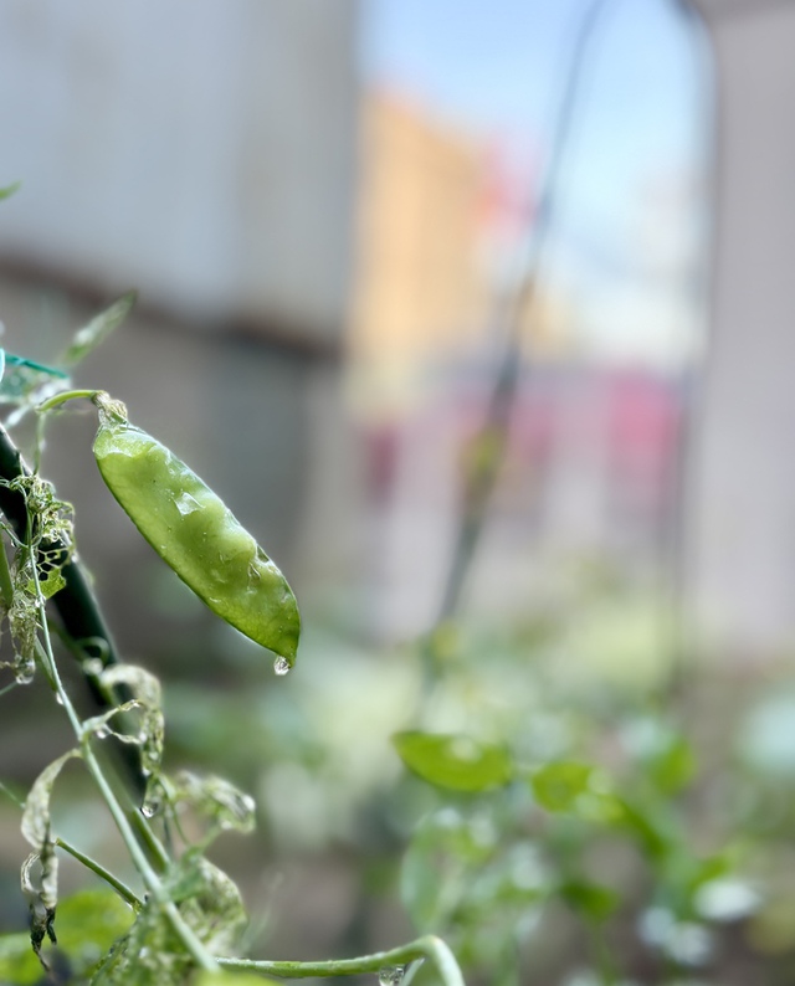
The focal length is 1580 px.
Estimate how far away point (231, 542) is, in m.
0.363
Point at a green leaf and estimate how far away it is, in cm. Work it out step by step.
Position in the image: (455, 760)
Endpoints: (395, 746), (512, 774)
Size in pixels = √((512 − 395)² + (774 − 746)²) = 120 px
True size ≈ 4.1 cm
Depth = focal length × true size / size in pixels = 1580 × 4.1 / 120 = 54.0 cm
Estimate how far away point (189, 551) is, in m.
0.362
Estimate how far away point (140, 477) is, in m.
0.360
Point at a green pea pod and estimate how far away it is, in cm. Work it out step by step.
Position in the image: (198, 534)
Endpoints: (96, 398), (295, 658)
Size in pixels = √((295 − 96)² + (658 − 398)²) = 327 px
True size ≈ 7.5 cm
Depth = focal length × true size / size in pixels = 1580 × 7.5 / 327 = 36.2 cm
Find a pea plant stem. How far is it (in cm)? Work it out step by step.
Position in the image: (114, 804)
Endpoints: (32, 569), (200, 967)
Size in pixels = √((200 − 32)² + (967 − 569)²) = 432 px
True size ≈ 9.5 cm
Depth = focal length × true size / size in pixels = 1580 × 9.5 / 432 = 34.7 cm
